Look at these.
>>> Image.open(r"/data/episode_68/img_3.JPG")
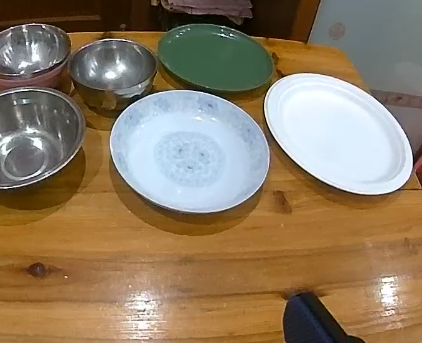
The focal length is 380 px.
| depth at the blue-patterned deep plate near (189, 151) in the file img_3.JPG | 0.445 meters |
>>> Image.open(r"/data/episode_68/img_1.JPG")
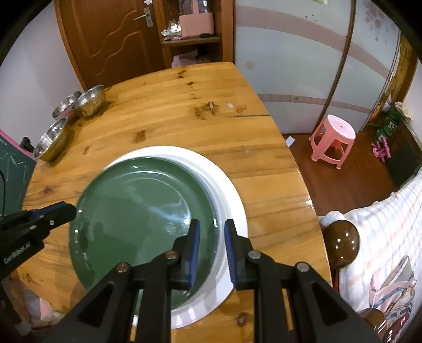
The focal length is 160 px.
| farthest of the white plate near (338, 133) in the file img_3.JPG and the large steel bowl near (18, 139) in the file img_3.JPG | the white plate |
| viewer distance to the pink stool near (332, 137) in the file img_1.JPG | 0.811 meters |
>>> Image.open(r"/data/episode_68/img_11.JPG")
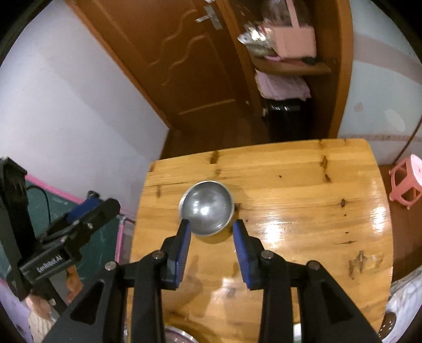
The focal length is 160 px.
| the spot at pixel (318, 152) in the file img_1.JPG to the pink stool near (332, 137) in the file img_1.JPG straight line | 0.170 meters |
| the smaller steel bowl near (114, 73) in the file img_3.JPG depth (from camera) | 0.473 meters |
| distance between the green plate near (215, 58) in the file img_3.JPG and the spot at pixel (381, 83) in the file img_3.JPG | 0.806 meters |
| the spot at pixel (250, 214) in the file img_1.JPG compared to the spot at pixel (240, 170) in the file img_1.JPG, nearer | the spot at pixel (250, 214) in the file img_1.JPG |
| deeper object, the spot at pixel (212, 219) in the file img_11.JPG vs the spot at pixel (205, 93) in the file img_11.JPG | the spot at pixel (205, 93) in the file img_11.JPG |
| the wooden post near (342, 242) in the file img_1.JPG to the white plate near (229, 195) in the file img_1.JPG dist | 0.280 meters |
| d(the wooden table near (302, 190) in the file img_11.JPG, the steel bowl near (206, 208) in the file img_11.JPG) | 0.207 meters |
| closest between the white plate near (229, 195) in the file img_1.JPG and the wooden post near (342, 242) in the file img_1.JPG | the white plate |
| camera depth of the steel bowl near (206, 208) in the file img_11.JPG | 0.330 meters |
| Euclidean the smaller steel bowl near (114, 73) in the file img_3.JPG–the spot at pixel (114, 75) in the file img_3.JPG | 0.002 meters |
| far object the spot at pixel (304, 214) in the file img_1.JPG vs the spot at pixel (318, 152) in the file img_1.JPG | the spot at pixel (318, 152) in the file img_1.JPG |
